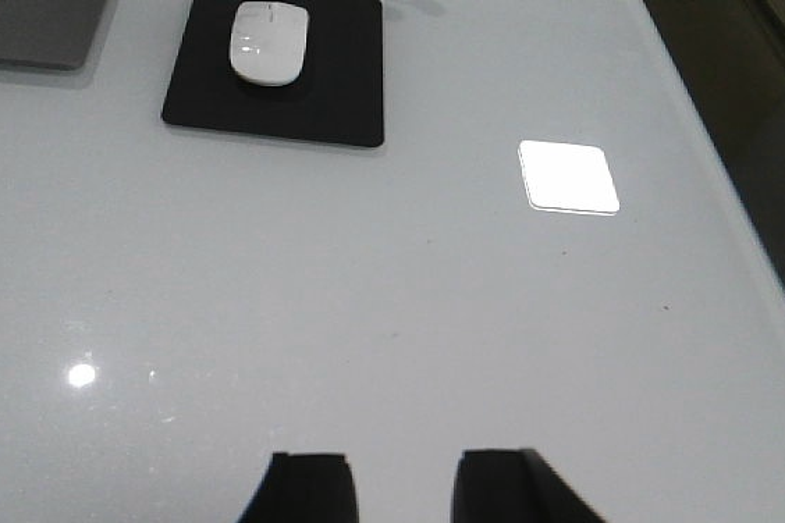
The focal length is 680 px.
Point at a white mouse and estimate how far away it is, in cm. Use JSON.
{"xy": [269, 35], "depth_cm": 54.3}
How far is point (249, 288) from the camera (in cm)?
42.7
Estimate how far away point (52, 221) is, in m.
0.43
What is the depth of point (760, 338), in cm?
46.9
